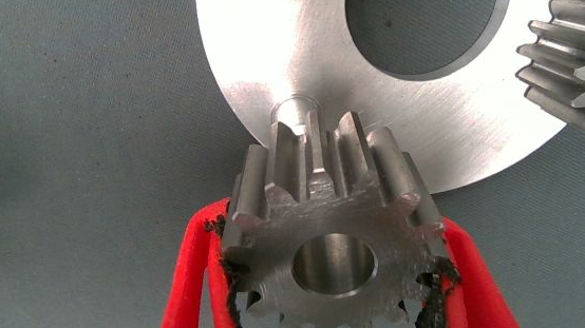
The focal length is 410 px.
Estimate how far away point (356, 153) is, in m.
0.077
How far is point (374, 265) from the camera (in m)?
0.078
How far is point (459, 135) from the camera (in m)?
0.143
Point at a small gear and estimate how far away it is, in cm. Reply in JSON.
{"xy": [334, 225], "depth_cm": 7.4}
